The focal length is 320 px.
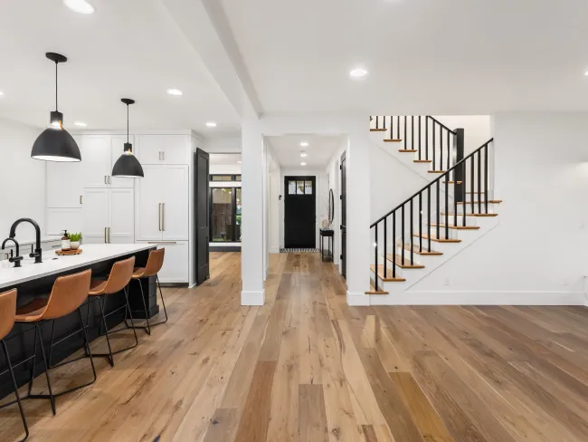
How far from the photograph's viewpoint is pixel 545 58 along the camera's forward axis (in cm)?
293

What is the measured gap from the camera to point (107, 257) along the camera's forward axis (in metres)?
3.11

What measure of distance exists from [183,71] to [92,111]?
2159 millimetres

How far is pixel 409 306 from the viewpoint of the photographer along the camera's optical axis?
14.7 feet

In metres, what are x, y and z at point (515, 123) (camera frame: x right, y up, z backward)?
(3.14, 1.38, -4.53)

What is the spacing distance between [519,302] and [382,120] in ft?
12.5

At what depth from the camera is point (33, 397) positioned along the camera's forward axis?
2275mm

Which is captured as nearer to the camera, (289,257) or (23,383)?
(23,383)

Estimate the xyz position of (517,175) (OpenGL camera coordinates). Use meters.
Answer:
(3.19, 0.65, -4.55)

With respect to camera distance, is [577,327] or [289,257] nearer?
[577,327]

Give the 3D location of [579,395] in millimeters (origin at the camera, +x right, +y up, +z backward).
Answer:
(2063, -1259, -2307)

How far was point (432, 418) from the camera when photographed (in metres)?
2.04

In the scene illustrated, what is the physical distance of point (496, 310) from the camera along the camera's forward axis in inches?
169

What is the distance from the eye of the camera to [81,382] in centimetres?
249

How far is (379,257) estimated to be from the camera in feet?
18.8

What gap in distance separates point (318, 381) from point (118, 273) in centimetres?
201

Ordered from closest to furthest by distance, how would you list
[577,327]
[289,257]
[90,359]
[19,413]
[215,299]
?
1. [19,413]
2. [90,359]
3. [577,327]
4. [215,299]
5. [289,257]

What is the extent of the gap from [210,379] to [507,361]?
256cm

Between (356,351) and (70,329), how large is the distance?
271cm

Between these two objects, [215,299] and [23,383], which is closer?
[23,383]

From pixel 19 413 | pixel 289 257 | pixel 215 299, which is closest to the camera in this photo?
pixel 19 413

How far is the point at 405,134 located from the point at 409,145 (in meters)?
0.50

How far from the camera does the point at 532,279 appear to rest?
4543mm
